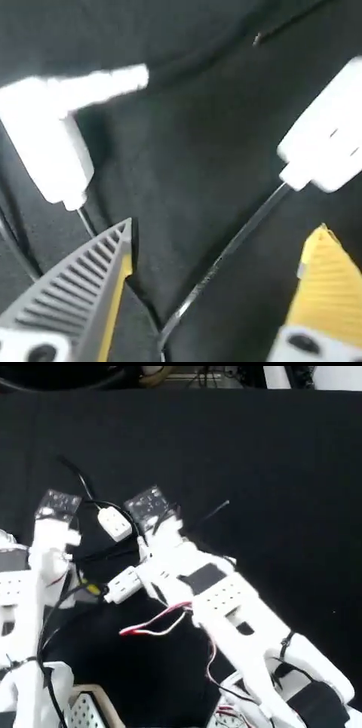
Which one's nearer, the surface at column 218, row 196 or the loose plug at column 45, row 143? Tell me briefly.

Should be the loose plug at column 45, row 143.

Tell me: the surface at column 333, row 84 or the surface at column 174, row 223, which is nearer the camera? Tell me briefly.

The surface at column 333, row 84, I think.

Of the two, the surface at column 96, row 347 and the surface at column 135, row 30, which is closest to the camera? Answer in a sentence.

The surface at column 96, row 347 sits closer.

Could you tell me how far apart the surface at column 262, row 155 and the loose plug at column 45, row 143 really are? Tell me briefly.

Roughly 3.7 in in a straight line.

